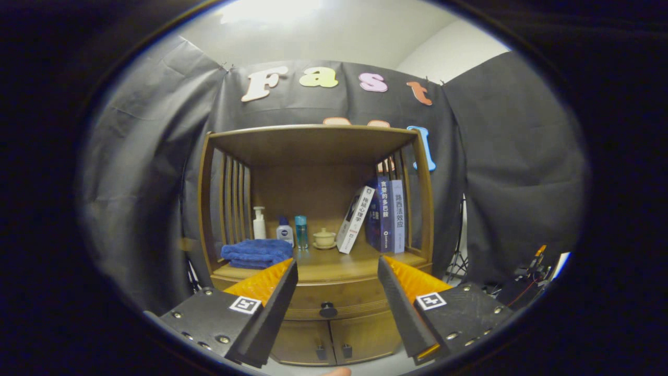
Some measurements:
the drawer knob at 328,309 z distance from camera = 0.301 m
the wooden cabinet at 313,292 camera depth = 0.312 m
the spot at 455,143 depth from viewpoint = 0.913 m
camera range to the spot at 251,81 = 0.694 m
